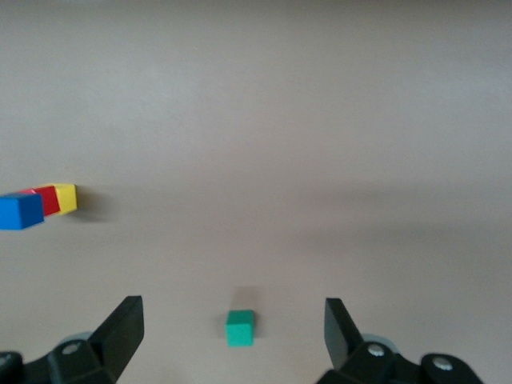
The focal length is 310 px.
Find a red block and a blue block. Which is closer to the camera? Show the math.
Red block: pixel (49, 194), depth ≈ 53.0 cm
Blue block: pixel (20, 208), depth ≈ 45.6 cm
Depths: 45.6 < 53.0
Closer to the camera: blue block
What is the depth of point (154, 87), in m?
0.556
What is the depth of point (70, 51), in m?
0.550
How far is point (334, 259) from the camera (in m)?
0.604
